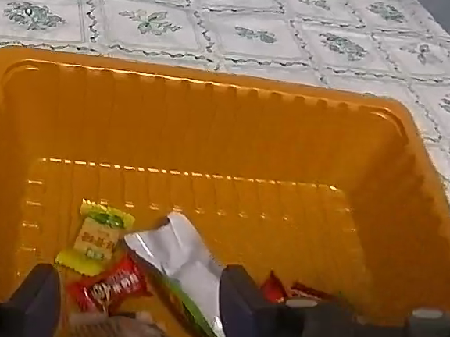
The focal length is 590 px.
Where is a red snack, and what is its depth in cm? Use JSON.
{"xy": [102, 291], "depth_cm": 28.4}
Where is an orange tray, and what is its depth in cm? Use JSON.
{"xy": [302, 182], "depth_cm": 38.7}
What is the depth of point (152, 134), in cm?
35.7
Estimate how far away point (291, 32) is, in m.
0.54
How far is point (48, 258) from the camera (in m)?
0.31
